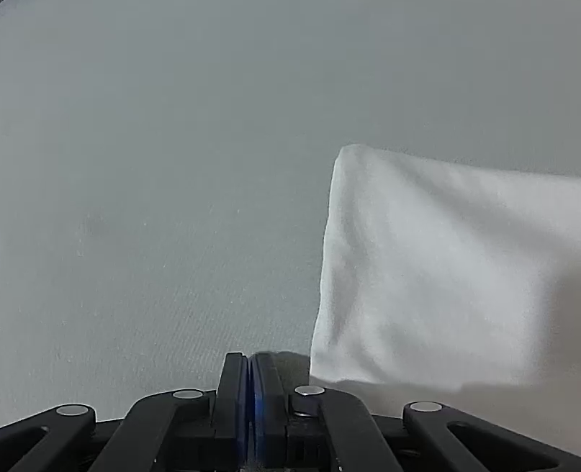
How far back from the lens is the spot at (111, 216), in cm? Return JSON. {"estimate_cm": 23}
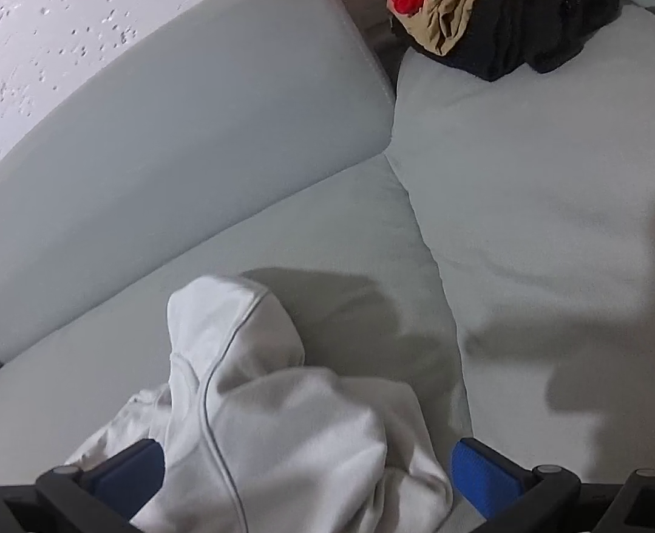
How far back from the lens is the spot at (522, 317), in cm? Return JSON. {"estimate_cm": 24}
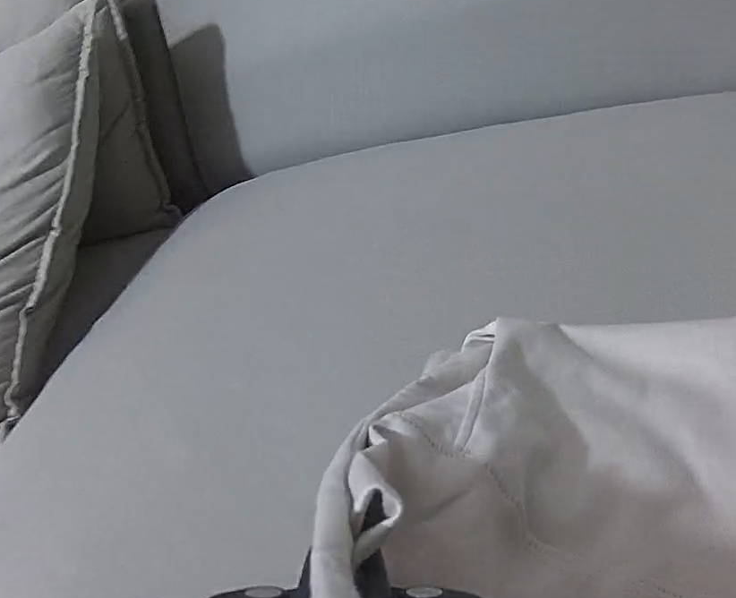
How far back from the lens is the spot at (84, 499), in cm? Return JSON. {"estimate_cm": 40}
